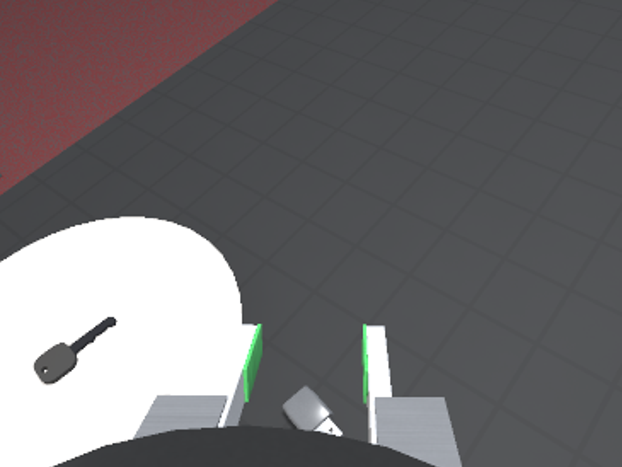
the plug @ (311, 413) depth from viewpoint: 11.7 in.
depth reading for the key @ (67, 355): 13.8 in.
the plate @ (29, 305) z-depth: 15.0 in.
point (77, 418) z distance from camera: 12.8 in.
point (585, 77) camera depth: 17.1 in.
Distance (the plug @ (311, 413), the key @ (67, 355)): 6.2 in.
